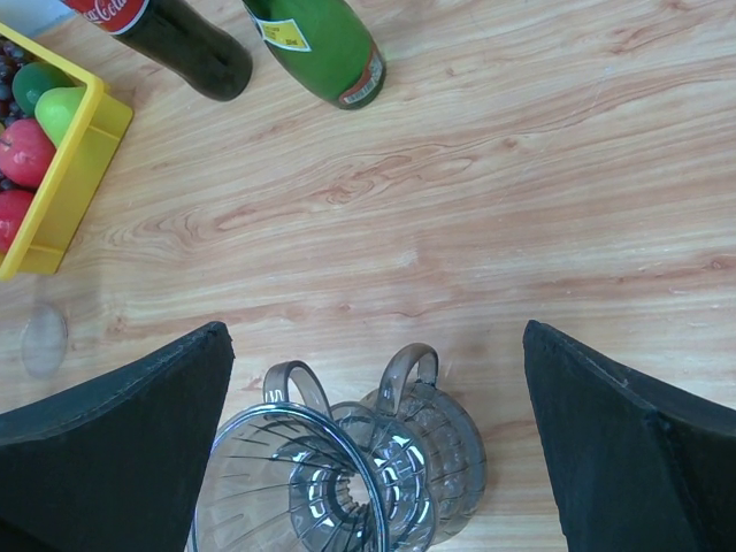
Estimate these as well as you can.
depth to the spot at pixel (488, 469): 339 mm
the spot at pixel (582, 102) camera depth: 349 mm
depth of the spot at pixel (339, 268): 418 mm
depth of the spot at pixel (566, 301): 333 mm
the spot at pixel (265, 309) depth from viewpoint: 446 mm
the spot at pixel (355, 173) depth (from camera): 426 mm
